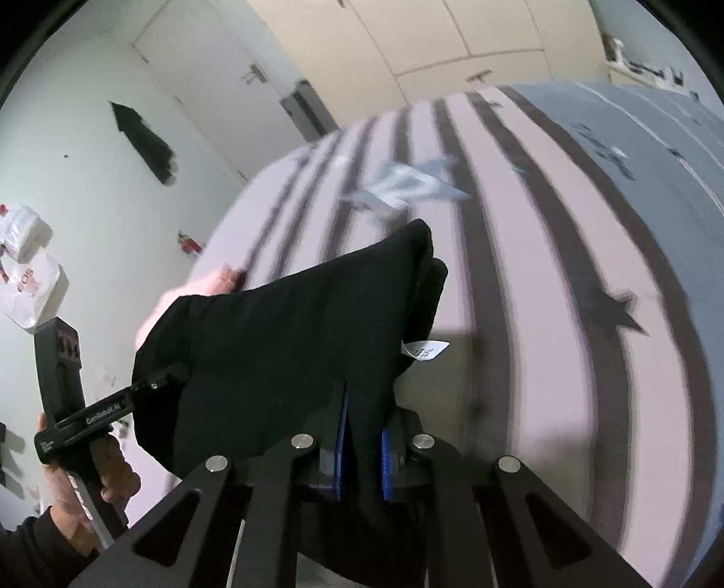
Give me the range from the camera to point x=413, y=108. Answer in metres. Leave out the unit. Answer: 0.639
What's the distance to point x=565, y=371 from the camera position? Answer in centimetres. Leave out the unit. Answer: 17.2
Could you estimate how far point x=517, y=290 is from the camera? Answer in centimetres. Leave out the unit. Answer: 23.1
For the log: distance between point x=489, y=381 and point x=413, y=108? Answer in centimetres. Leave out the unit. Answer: 77.0
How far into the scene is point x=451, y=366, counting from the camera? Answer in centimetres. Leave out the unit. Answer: 22.4
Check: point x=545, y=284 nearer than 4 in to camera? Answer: no
